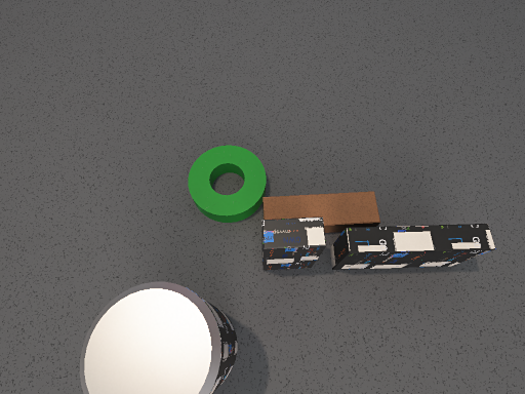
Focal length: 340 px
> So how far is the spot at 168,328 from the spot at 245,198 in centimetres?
15.3
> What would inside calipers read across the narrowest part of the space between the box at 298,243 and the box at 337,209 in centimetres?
1.0
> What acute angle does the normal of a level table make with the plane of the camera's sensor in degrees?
67
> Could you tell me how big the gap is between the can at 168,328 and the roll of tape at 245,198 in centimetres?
7.2
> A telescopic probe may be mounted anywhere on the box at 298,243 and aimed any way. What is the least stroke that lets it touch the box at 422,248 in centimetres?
1.8
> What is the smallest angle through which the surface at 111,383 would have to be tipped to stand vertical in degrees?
90
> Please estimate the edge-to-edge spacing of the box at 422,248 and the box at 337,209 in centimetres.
1.4
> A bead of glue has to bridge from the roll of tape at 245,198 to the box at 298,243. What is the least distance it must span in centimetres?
3.1
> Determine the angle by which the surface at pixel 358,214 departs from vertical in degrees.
90
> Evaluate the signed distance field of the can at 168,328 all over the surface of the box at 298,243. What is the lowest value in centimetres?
4.7
